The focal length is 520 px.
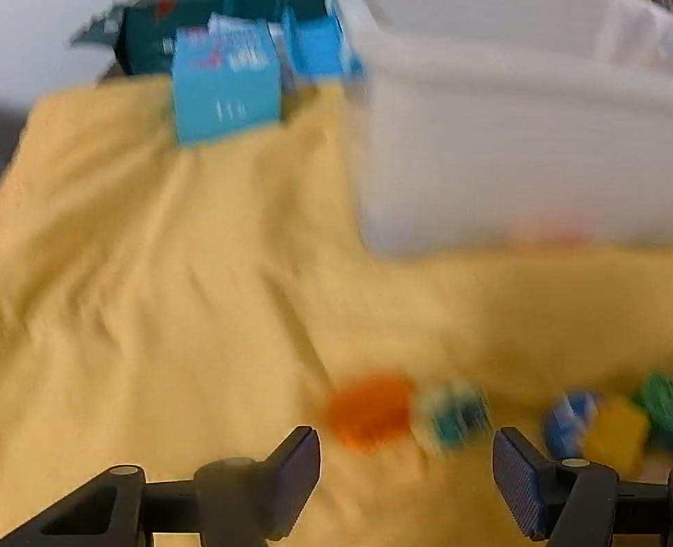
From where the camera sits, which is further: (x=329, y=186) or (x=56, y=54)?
(x=56, y=54)

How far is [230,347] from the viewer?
22.7 centimetres

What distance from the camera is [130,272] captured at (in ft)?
0.87

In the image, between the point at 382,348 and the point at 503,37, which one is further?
the point at 503,37

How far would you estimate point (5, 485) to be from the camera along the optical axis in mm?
172

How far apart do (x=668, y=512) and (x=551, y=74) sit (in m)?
0.18

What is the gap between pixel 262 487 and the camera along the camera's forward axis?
0.09 metres

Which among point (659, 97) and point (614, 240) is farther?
point (614, 240)

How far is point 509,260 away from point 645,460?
0.457ft

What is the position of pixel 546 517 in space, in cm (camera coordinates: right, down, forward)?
(4.0, 4.7, 8.6)

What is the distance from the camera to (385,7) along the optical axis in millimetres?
322

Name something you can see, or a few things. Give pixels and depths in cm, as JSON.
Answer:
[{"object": "rumpled yellow cloth", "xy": [144, 315], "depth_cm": 24.1}]

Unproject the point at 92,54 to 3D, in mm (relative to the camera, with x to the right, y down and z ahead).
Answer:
(-359, -319, 636)

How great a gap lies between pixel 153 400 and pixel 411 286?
141mm

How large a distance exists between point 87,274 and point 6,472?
0.12 m

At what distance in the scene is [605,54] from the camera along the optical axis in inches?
13.91

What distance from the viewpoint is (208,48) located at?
0.37 metres

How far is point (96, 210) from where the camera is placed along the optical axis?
0.29 metres
